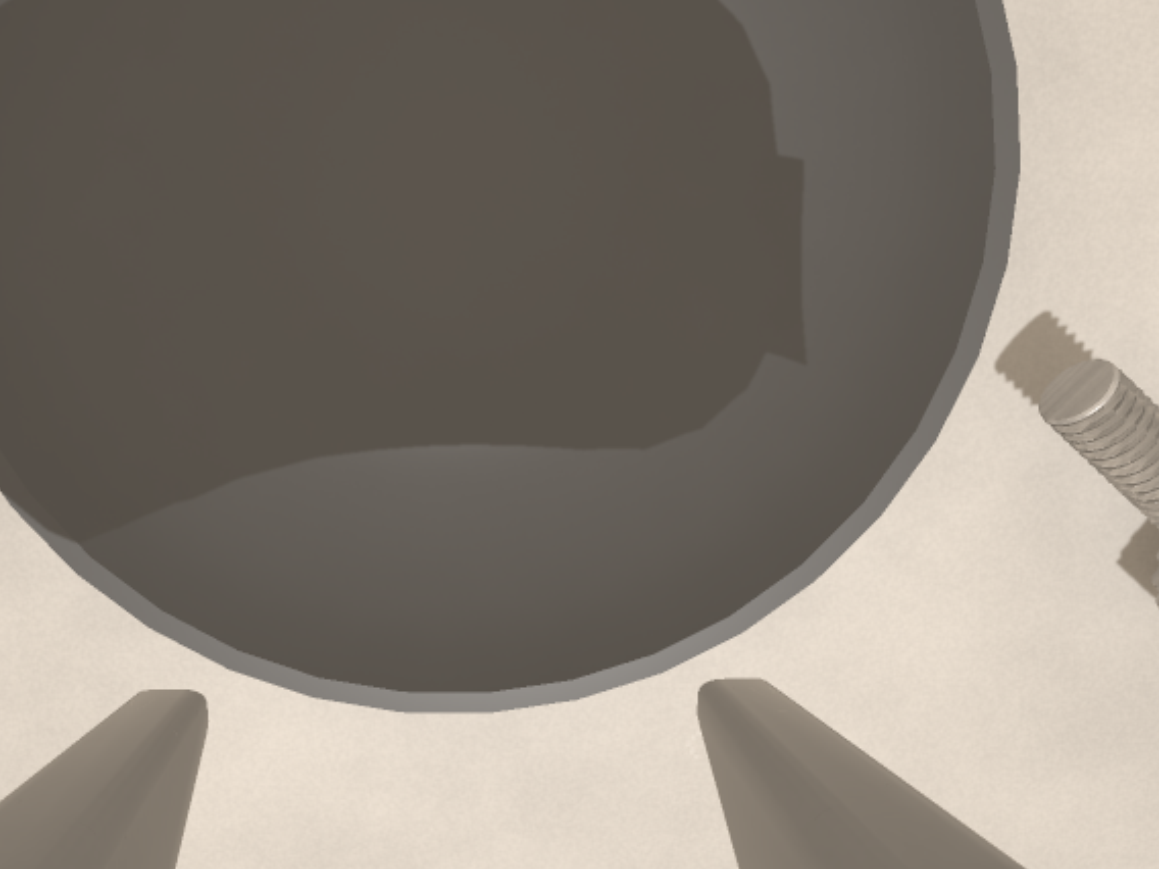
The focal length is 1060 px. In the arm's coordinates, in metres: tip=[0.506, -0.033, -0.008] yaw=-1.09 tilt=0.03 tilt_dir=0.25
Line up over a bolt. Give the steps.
Bolt: pixel (1127, 455)
Where the gripper would land: (444, 463)
Offset right in the picture ≈ 0.094 m
Offset up in the picture ≈ 0.004 m
Picture right, in the arm's axes = (cos(yaw), sin(yaw)) = (cos(-1.09), sin(-1.09)) = (0.462, -0.887)
Picture up, in the arm's axes = (-sin(yaw), cos(yaw)) = (0.887, 0.462)
Move = offset right × picture right + offset up × picture up = 0.094 × (0.462, -0.887) + 0.004 × (0.887, 0.462) = (0.047, -0.082) m
Target = tip + move = (0.506, -0.033) + (0.047, -0.082) = (0.553, -0.115) m
Distance to move = √(0.047² + (-0.082)²) = 0.095 m
Lined up before moving (within 0.02 m)? 0.095 ≥ 0.02, so no
